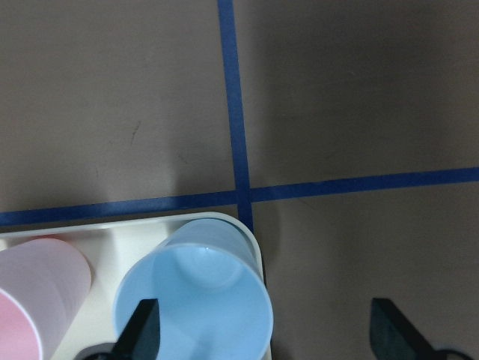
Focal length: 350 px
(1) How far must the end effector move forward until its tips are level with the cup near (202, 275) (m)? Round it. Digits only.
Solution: 0.09
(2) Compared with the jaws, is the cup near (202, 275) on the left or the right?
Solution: left
